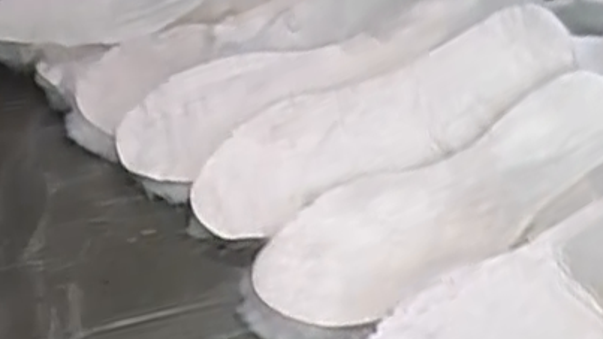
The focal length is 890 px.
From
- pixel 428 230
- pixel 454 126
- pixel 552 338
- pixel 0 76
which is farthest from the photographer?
pixel 0 76

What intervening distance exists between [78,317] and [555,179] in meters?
0.280

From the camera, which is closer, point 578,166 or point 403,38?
point 578,166

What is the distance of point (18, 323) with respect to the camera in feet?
1.505

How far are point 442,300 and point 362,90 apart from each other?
0.547 ft

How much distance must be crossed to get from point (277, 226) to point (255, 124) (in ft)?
0.247

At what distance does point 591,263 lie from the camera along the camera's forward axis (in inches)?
18.84

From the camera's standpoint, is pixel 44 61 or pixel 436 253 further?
pixel 44 61

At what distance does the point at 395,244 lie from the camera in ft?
1.630

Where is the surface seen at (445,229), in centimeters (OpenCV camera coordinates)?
(8.0, 3.4, 50.8)

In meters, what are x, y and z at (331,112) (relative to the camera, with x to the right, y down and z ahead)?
(0.018, -0.035, 0.559)

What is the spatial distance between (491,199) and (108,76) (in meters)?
0.263

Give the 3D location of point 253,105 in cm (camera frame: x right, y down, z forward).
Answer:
(-3.0, -4.0, 55.3)

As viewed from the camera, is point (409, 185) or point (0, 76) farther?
point (0, 76)

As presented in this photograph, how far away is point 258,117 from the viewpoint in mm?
544

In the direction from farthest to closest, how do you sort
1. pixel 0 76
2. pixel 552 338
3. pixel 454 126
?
pixel 0 76 → pixel 454 126 → pixel 552 338

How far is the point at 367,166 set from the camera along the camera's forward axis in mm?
538

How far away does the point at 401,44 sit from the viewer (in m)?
0.598

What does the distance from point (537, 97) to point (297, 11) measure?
176 mm

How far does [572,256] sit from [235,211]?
18.2 cm

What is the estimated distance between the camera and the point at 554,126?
1.823 ft

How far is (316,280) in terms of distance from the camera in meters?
0.475

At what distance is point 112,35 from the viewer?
615 millimetres
